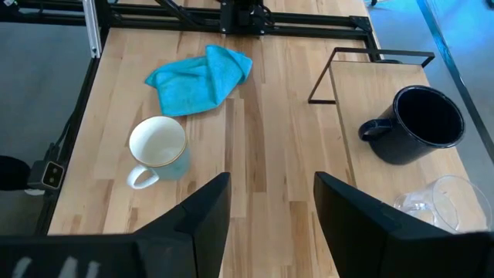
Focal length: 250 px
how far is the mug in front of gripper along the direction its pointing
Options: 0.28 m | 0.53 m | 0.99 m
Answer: 0.28 m
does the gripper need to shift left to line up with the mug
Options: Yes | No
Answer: No
